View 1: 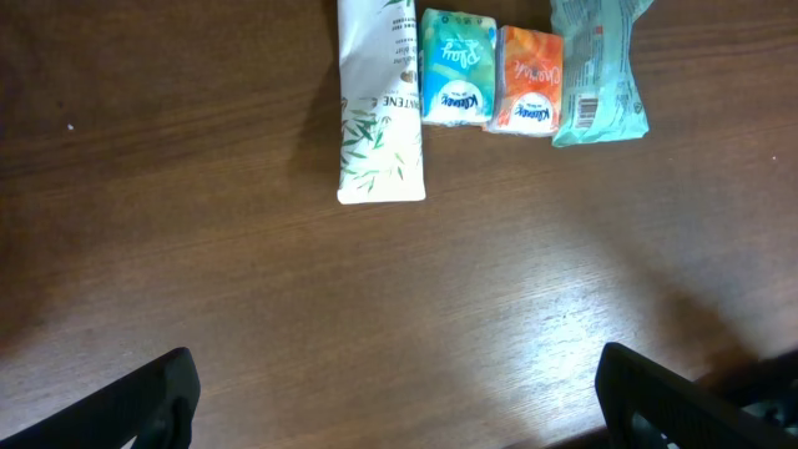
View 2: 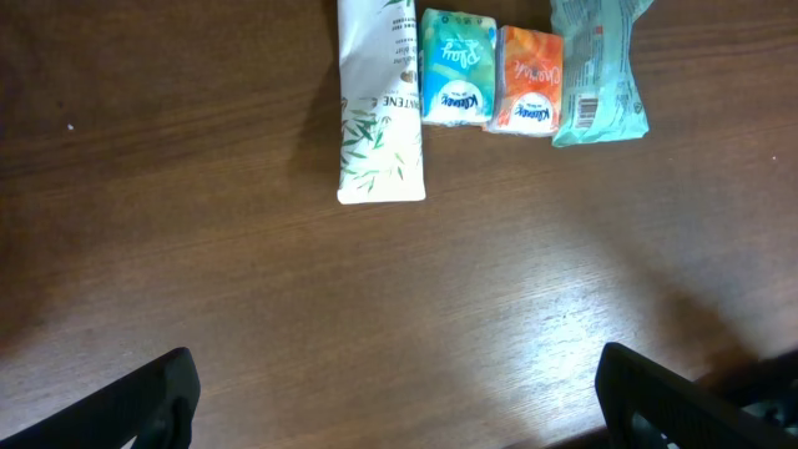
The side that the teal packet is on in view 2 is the right.
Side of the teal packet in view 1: right.
